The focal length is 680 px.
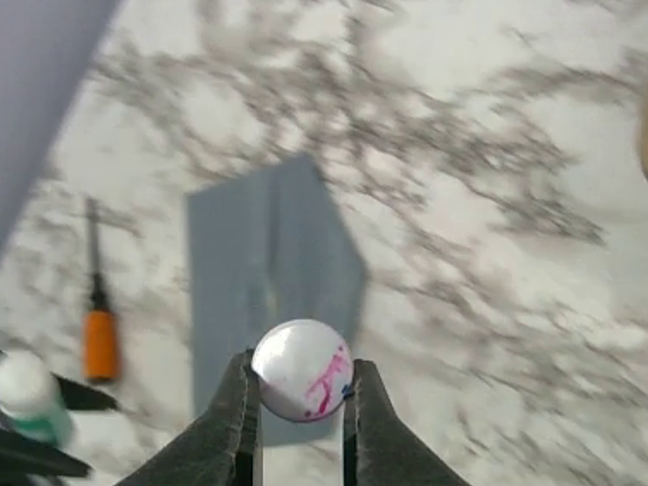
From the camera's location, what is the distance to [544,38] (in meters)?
0.449

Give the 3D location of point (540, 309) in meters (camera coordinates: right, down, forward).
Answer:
(0.132, 0.041, 0.406)

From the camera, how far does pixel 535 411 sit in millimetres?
392

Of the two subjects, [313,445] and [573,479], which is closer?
[573,479]

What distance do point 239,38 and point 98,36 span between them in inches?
9.46

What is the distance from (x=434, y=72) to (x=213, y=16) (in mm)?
245

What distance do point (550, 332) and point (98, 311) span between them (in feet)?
1.284

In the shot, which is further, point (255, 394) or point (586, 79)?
point (586, 79)

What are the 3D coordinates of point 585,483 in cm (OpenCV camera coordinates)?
(14.8, 13.6, 36.7)

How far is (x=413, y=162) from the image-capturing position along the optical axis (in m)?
0.480

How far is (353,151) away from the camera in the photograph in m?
0.511

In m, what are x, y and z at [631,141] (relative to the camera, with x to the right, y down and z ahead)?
(0.185, -0.061, 0.401)

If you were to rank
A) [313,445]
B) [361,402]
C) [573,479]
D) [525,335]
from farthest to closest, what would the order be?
1. [313,445]
2. [525,335]
3. [573,479]
4. [361,402]

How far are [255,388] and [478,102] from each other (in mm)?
380

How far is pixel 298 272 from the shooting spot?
1.672 feet

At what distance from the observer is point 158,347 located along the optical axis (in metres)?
0.572

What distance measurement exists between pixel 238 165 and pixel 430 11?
19.6cm

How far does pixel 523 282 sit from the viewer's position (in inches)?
16.36

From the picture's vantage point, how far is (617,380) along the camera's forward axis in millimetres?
372

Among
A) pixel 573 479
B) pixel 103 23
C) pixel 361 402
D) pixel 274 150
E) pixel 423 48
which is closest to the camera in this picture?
pixel 361 402

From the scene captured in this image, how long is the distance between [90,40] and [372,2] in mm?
370

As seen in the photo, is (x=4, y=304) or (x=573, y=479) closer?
(x=573, y=479)

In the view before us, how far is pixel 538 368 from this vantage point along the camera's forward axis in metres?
0.397
